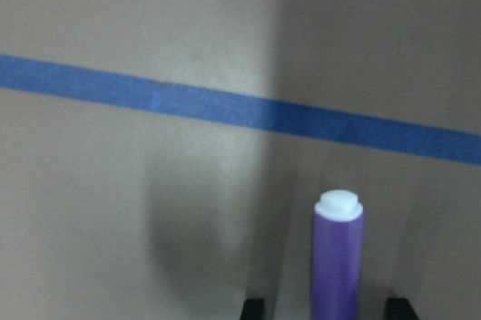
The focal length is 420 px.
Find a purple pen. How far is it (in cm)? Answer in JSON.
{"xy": [338, 224], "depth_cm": 13.4}
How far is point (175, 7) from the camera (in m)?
0.121
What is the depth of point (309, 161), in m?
0.136
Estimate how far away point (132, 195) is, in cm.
13.7
